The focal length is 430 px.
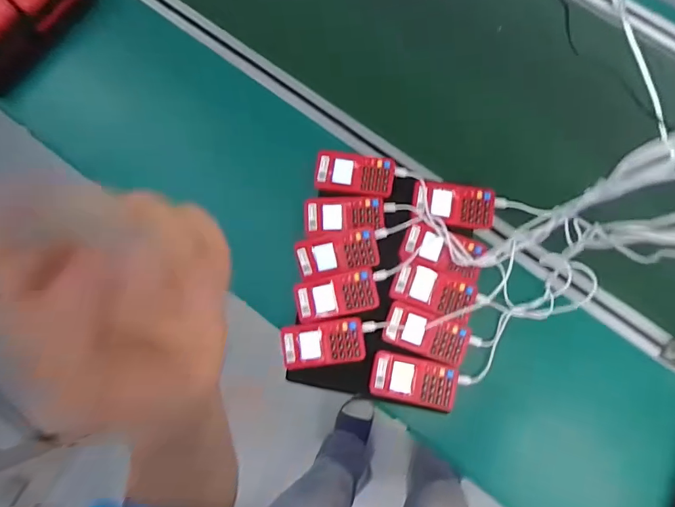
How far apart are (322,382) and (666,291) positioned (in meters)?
0.59

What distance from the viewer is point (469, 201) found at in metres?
0.66

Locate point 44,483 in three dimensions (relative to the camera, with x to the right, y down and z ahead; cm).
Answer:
(-65.7, 51.6, 96.4)

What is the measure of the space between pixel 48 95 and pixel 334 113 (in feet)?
1.39

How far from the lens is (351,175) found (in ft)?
2.24

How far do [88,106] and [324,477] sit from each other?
2.602 ft

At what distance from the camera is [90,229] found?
0.23 m

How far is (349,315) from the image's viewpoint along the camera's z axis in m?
0.63

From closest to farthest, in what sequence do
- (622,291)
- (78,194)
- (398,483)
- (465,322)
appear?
1. (78,194)
2. (465,322)
3. (622,291)
4. (398,483)

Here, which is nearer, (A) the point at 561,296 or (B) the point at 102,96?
(A) the point at 561,296

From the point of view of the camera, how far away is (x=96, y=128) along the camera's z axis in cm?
76.0

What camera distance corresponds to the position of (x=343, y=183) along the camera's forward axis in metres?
0.68

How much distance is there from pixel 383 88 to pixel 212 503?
927 millimetres

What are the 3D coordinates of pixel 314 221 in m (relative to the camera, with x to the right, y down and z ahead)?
(-0.035, -0.049, 0.656)

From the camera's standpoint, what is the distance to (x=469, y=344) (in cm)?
63.0

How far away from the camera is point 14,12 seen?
0.64 meters

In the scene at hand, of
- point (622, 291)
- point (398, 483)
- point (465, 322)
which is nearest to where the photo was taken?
point (465, 322)

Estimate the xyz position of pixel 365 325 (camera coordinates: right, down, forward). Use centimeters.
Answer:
(4.1, 10.5, 63.1)

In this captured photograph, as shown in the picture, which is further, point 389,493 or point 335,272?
point 389,493

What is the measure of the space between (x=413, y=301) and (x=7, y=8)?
0.74 meters

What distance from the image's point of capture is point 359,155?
678 mm

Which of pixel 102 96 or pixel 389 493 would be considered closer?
pixel 102 96

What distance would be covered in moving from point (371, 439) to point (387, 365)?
772 millimetres
